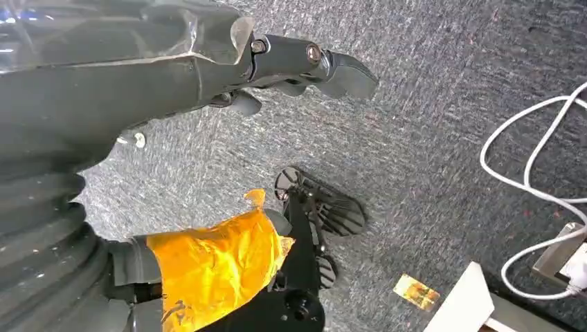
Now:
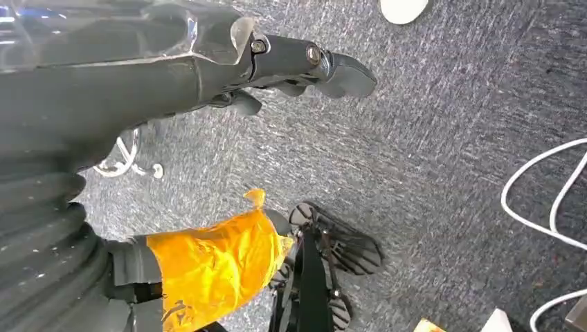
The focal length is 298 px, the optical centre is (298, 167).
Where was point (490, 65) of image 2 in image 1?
[475, 23]
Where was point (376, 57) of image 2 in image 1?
[362, 16]
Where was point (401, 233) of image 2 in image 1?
[384, 194]
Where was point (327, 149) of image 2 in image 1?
[312, 112]
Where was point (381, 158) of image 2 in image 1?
[365, 120]
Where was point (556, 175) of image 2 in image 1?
[532, 133]
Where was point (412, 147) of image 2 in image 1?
[396, 109]
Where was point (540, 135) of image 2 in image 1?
[519, 94]
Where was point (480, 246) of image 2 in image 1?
[458, 204]
